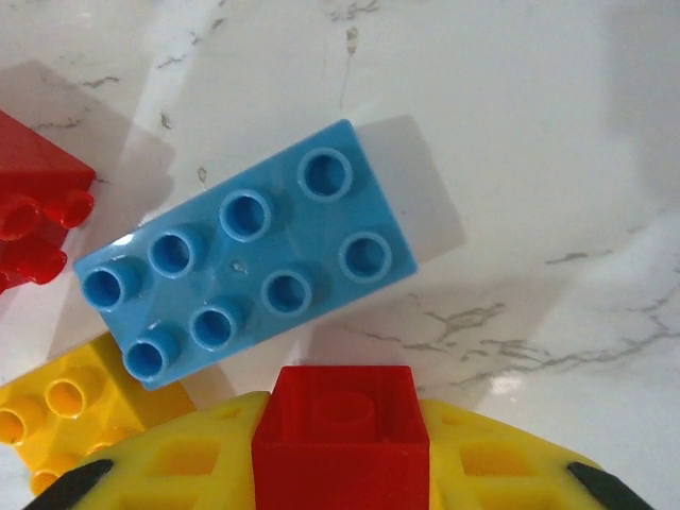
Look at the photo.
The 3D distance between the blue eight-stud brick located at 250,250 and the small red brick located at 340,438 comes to 38 mm.
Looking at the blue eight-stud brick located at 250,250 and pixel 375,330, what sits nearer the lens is the blue eight-stud brick located at 250,250.
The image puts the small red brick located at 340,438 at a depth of 73 mm.
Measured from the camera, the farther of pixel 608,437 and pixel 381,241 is pixel 608,437.
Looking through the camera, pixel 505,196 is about 93 mm away.
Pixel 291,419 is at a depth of 82 mm.
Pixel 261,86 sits 93 mm from the camera.
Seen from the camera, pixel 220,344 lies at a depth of 80 mm.
